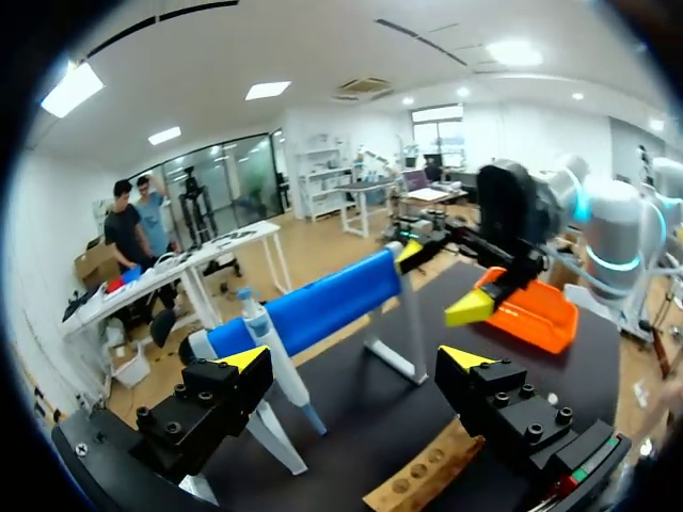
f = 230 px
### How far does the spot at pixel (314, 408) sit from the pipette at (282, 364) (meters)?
Around 0.24 m

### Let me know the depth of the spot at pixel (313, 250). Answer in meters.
Around 3.16 m

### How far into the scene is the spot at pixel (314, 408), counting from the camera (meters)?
Around 0.37 m

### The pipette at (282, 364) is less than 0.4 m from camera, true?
Yes

